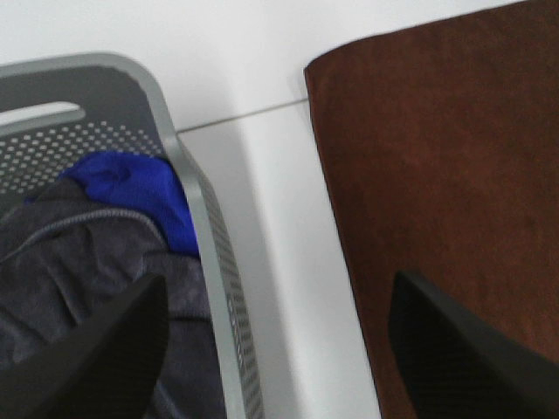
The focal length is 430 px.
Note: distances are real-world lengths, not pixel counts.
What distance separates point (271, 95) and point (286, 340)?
0.247m

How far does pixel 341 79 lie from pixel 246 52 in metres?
0.108

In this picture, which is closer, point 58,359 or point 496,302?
point 58,359

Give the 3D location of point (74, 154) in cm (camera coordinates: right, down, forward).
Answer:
(-18.1, -3.2, 38.7)

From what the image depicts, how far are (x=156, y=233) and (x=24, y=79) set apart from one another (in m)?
0.165

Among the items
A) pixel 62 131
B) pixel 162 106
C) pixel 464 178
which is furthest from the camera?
pixel 464 178

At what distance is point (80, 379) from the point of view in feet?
0.230

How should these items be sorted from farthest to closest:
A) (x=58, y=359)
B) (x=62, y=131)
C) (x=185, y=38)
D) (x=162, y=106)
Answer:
(x=185, y=38), (x=62, y=131), (x=162, y=106), (x=58, y=359)

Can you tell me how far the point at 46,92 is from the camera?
1.051 ft

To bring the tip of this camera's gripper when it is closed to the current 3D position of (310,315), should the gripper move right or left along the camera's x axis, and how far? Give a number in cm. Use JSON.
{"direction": "right", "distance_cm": 3.1}

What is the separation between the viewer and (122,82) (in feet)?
1.040

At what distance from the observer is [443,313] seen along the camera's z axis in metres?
0.093

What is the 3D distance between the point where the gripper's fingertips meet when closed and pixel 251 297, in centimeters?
30.1

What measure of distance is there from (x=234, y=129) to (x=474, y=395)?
15.69 inches

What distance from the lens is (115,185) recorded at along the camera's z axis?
0.398 metres

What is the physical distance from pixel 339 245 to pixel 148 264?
0.180 meters

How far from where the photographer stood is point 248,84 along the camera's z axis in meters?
0.464

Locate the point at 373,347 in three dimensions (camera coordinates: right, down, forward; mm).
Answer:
(86, 142, 391)

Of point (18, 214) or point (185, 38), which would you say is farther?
point (185, 38)

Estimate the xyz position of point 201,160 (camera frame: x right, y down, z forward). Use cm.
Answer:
(-8.0, -3.1, 44.9)

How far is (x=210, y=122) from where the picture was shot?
45.8 cm

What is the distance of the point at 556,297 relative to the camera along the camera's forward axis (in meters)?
0.387

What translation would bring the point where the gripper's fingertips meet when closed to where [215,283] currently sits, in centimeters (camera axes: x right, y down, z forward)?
(-3.7, 2.3, 13.2)

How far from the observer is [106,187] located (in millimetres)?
397

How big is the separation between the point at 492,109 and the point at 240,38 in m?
0.273

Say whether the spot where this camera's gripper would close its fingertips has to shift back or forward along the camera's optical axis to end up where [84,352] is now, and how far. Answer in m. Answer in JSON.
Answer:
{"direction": "back", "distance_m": 0.042}

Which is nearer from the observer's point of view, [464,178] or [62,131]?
[62,131]
